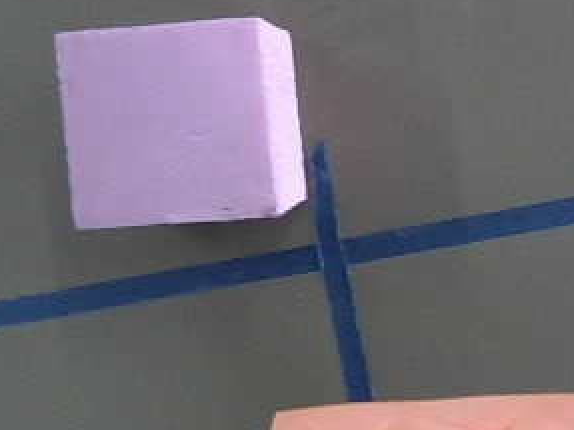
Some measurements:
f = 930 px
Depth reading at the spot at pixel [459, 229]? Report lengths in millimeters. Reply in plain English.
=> 334 mm or so.
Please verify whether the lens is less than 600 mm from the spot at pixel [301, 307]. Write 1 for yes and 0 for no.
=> 1
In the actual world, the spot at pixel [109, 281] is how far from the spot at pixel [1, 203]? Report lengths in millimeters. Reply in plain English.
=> Close to 49 mm.
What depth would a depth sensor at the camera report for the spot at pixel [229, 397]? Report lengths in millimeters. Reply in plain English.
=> Roughly 352 mm.
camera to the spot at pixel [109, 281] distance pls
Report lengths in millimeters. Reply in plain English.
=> 355 mm from the camera.
